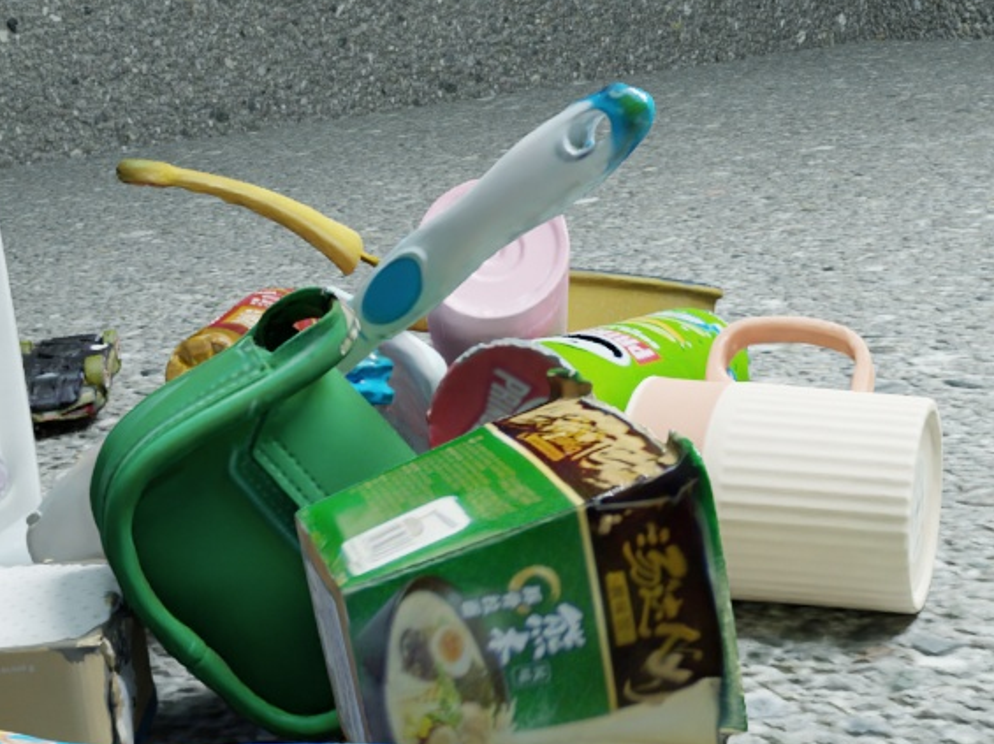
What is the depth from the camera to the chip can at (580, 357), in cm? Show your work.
Opposite edges: (431, 402), (713, 345)
Real span across the line of sight ≈ 12.6 cm
Span in pixels = √((713 - 431)² + (402 - 345)²) = 288 px
Focal length ≈ 1610 px
Depth = focal length · real span / span in pixels = 1610 · 12.6 / 288 = 70.4 cm
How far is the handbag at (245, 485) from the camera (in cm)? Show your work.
Opposite edges: (293, 290), (293, 737)
Real span across the line of sight ≈ 15.1 cm
Span in pixels = 737 - 290 = 447 px
Depth = focal length · real span / span in pixels = 1610 · 15.1 / 447 = 54.4 cm
